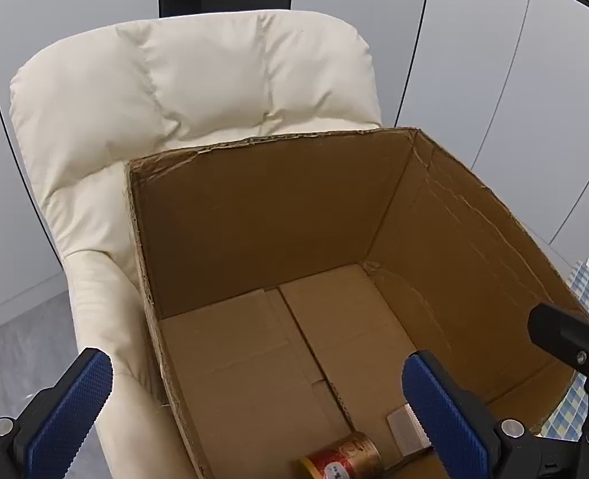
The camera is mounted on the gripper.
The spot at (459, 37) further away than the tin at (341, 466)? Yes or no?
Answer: yes
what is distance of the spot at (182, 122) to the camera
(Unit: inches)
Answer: From the lens, the spot at (182, 122) is about 16.2 inches away.
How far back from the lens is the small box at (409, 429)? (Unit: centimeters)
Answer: The camera is separated from the small box at (409, 429) by 31.2 centimeters.
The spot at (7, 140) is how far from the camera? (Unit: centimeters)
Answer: The spot at (7, 140) lies at roughly 51.2 centimeters from the camera.
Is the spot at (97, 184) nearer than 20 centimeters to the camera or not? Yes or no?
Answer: no
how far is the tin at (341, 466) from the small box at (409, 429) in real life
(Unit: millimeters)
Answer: The tin at (341, 466) lies at a distance from the small box at (409, 429) of about 104 millimeters.
